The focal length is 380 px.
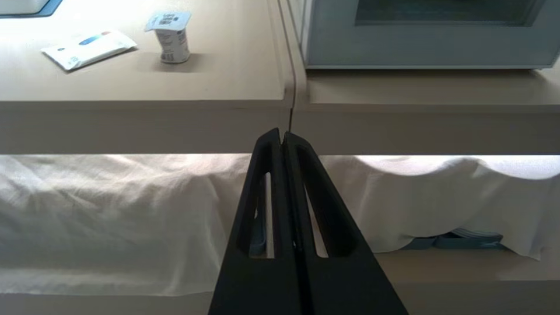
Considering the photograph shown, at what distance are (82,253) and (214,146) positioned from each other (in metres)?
0.493

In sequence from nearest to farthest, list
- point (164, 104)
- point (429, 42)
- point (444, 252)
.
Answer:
1. point (164, 104)
2. point (429, 42)
3. point (444, 252)

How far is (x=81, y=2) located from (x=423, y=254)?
0.956m

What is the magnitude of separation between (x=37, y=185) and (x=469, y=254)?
101.8cm

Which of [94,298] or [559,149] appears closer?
[559,149]

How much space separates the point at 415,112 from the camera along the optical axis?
54.7 centimetres

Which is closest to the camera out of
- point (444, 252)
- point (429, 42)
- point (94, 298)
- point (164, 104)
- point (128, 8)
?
point (164, 104)

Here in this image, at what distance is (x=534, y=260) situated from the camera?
965 millimetres

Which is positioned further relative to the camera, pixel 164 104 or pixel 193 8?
pixel 193 8

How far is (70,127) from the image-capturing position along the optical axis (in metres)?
0.513

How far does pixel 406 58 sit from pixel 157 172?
0.540 m

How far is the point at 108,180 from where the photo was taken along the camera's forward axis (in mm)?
804

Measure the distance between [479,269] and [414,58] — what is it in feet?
1.989

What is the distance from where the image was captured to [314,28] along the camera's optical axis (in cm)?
55.1

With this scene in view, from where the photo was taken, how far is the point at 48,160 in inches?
32.12

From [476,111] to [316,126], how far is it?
0.225 m

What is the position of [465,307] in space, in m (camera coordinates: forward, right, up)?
(0.995, 0.466, -0.381)

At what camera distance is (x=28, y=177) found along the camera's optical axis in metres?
0.796

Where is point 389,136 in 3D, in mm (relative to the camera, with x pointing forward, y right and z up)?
(574, 160, 30)

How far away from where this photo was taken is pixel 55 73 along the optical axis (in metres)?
0.537

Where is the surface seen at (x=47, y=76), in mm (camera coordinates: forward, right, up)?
(530, -342, 120)

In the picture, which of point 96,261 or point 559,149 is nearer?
point 559,149

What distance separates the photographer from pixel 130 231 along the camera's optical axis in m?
0.807
